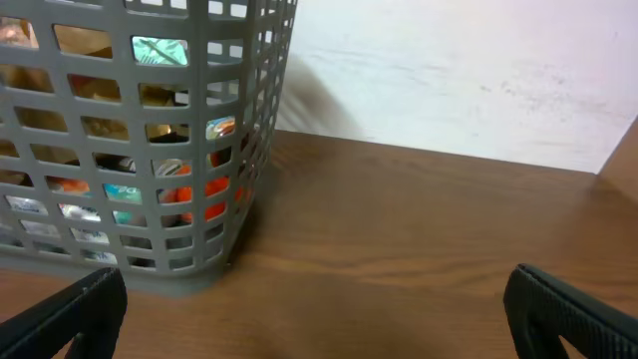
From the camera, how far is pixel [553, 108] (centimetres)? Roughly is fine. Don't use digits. Fifty-eight centimetres.
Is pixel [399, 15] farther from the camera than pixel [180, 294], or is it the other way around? Pixel [399, 15].
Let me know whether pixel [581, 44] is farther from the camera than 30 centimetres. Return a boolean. True
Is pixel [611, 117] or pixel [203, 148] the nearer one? Pixel [203, 148].
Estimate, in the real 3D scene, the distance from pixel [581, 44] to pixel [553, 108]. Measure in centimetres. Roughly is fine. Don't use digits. Eleven centimetres.
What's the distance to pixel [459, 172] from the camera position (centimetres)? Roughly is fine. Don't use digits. Fifty-seven centimetres.
